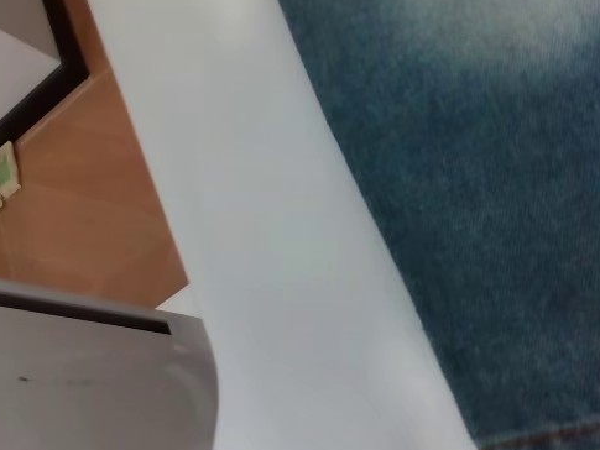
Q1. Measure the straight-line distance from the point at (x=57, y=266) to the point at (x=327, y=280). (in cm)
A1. 119.6 cm

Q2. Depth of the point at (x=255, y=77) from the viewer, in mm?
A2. 288 mm

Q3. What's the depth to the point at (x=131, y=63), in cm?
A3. 32.3 cm

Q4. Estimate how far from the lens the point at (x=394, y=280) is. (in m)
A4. 0.240 m

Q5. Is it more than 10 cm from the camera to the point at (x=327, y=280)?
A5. yes

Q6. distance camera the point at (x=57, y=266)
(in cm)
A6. 135.9 cm

